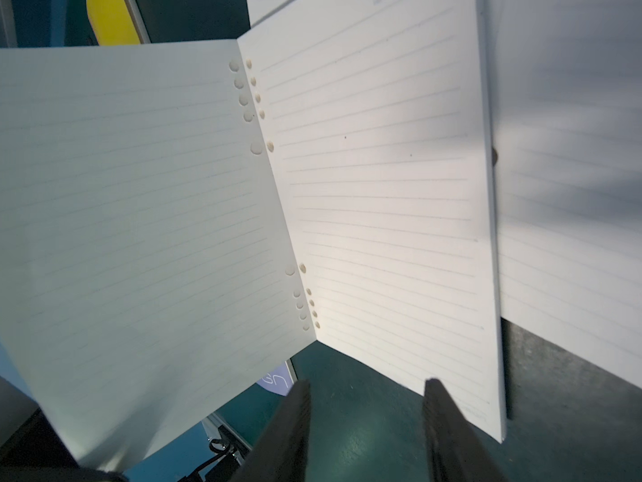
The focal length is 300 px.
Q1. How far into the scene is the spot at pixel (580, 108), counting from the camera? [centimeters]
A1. I'd estimate 8.4 centimeters.

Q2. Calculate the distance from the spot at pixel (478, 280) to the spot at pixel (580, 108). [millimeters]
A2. They're about 71 millimeters apart.

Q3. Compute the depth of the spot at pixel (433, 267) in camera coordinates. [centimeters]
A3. Roughly 14.5 centimeters from the viewpoint.

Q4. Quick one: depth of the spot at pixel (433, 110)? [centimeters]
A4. That's 11.9 centimeters.

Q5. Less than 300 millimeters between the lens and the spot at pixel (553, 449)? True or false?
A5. true

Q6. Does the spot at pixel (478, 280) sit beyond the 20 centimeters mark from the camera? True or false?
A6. false

